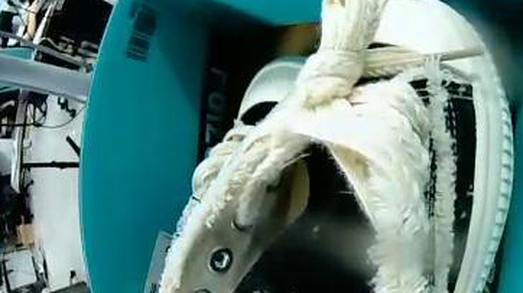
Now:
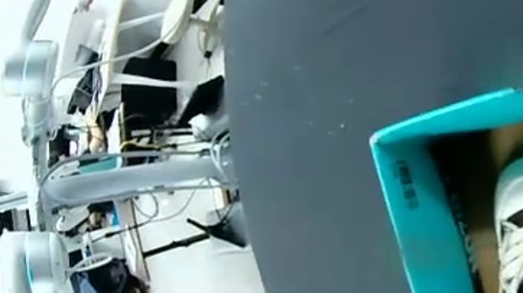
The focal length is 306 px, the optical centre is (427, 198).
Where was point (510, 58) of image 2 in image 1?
out of view
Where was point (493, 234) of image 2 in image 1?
hidden
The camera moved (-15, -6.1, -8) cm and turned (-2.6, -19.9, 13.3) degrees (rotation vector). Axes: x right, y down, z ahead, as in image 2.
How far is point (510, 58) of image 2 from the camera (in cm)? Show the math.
In image 1: out of view, so can't triangulate
Depth by eye ≈ 31.7 cm
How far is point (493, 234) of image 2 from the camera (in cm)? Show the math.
In image 1: hidden, so can't triangulate
Depth by eye ≈ 35.4 cm
